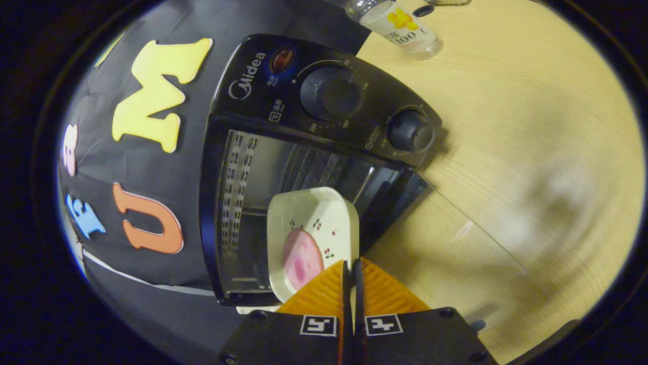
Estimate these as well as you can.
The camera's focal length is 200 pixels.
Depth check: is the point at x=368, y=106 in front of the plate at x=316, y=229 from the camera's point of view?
yes
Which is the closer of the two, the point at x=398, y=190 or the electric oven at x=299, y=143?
The electric oven at x=299, y=143.
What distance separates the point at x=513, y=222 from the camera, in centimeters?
The point at x=513, y=222 sits about 10.1 centimeters away.
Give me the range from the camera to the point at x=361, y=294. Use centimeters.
It's about 9.1 centimeters away.
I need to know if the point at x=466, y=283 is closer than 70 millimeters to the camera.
no
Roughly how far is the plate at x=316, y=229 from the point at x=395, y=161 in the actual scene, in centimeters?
I'd say 9.8 centimeters.
